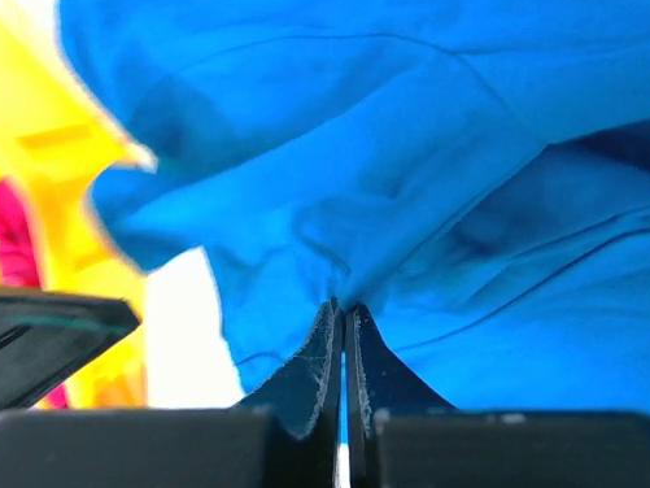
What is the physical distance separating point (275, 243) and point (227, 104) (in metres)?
0.054

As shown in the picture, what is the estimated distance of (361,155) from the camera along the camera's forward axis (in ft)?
0.505

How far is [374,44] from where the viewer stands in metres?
0.148

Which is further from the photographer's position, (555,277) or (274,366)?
(274,366)

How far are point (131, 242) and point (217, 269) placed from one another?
4.2cm

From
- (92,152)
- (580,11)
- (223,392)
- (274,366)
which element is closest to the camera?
(580,11)

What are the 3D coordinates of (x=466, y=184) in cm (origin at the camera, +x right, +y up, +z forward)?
(3.9, 1.6, 13.6)

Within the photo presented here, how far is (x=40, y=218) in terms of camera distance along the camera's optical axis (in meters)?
0.251

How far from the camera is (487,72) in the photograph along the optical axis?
128 mm

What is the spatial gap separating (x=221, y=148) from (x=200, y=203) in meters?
0.025

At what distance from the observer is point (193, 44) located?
181 millimetres

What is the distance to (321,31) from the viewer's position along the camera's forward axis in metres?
0.157

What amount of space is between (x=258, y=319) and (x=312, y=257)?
6.0 cm

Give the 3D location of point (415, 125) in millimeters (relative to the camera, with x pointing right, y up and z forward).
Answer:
(26, 34, 142)

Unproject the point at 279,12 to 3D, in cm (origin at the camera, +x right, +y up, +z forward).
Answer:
(-1.5, 7.5, 16.4)

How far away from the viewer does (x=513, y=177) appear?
13.0cm

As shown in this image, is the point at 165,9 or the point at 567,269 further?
the point at 165,9

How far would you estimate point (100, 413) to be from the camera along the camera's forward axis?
0.035 m

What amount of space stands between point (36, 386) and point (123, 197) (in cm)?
7.6

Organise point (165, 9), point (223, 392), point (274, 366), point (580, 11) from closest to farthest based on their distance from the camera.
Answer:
point (580, 11) < point (165, 9) < point (274, 366) < point (223, 392)

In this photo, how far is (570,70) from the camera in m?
0.114

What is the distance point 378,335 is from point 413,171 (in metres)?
0.055

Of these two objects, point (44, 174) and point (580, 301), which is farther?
point (44, 174)
